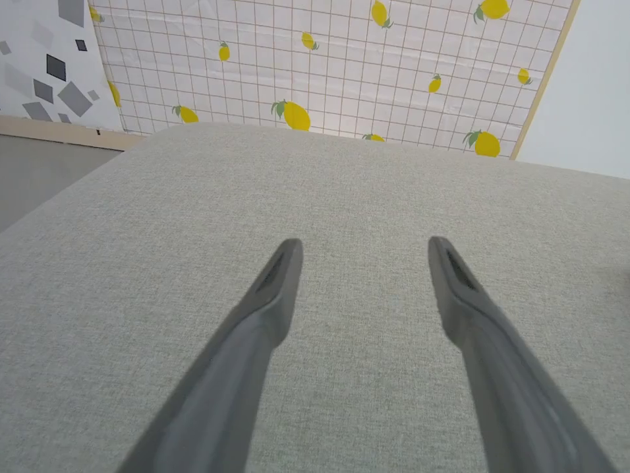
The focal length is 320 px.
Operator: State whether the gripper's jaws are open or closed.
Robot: The gripper's jaws are open, with a clear gap between them.
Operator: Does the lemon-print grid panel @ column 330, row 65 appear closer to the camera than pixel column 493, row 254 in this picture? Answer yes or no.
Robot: No.
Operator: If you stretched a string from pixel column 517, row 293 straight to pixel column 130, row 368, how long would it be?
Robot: 274 mm.
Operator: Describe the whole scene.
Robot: Two dark gripper fingers reach over a mostly bare, grey, fabric-like surface. Behind it is a white panel with a dark grid and yellow lemons, with a white panel of grey and black diamond shapes to the left and a plain pale area to the right. A small dark shape is partly visible at the right edge.
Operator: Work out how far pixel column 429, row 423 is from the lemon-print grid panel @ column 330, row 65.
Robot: 918 mm.
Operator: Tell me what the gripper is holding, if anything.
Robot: The gripper isn't holding anything.
